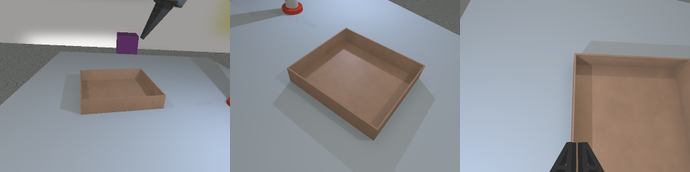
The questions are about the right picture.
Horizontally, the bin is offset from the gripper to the right.
